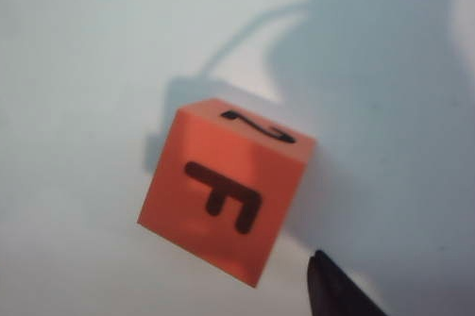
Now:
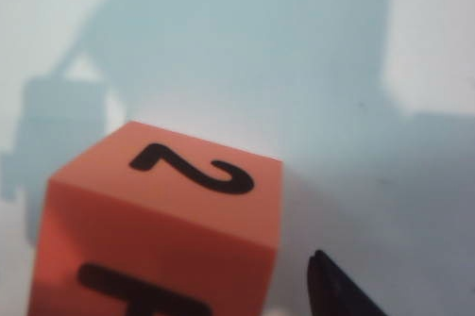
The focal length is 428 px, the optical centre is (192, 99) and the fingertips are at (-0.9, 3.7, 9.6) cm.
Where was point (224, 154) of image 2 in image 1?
[277, 126]
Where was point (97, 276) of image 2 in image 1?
[196, 170]
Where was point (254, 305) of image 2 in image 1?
[288, 195]
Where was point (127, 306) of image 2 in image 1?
[212, 190]
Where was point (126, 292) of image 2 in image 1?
[212, 182]
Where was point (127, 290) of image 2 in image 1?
[213, 180]
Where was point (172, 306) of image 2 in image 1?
[239, 193]
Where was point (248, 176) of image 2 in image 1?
[292, 138]
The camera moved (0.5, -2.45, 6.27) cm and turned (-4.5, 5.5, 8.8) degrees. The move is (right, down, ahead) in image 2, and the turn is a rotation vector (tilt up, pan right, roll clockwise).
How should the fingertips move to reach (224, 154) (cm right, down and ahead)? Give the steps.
Same point in image 1: (277, 126)
Lens distortion: small
With the camera's turn undone = (277, 126) rotated by (4.5, -5.5, -8.8) degrees = (236, 82)
Disparity in y = 82 − 154 = -72 px
Pixels from centre = 82 − 99 = -17 px
Depth = (focal length × move down − pixels from centre × move ahead) / disparity = (428 × (-2.45) − (-17) × 6.27) / (-72) = (-1048.6 − (-106.59)) / (-72) = -942.01 / (-72) = 13.1 cm
Right of the camera = (x − centre x) × depth / focal length = (224 − 192) × 13.1 / 428 = 1.0 cm
Down from the camera = (y − centre y) × depth / focal length = (154 − 99) × 13.1 / 428 = 1.7 cm
From the fingertips = (right, down, depth) − fingertips = (1.0, 1.7, 13.1) − (-0.9, 3.7, 9.6) = (1.9, -2.0, 3.5) cm
Between the fingers? no
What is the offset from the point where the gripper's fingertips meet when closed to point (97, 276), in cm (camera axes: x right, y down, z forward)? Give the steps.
Same point in image 1: (196, 170)
Lens distortion: small
With the camera's turn undone = (196, 170) rotated by (4.5, -5.5, -8.8) degrees = (163, 138)
Disparity in y = 138 − 276 = -138 px
Pixels from centre = 138 − 99 = 39 px
Depth = (focal length × move down − pixels from centre × move ahead) / disparity = (428 × (-2.45) − 39 × 6.27) / (-138) = (-1048.6 − 244.53) / (-138) = -1293.13 / (-138) = 9.4 cm
Right of the camera = (x − centre x) × depth / focal length = (97 − 192) × 9.4 / 428 = -2.1 cm
Down from the camera = (y − centre y) × depth / focal length = (276 − 99) × 9.4 / 428 = 3.9 cm
From the fingertips = (right, down, depth) − fingertips = (-2.1, 3.9, 9.4) − (-0.9, 3.7, 9.6) = (-1.2, 0.2, -0.2) cm
Between the fingers? yes
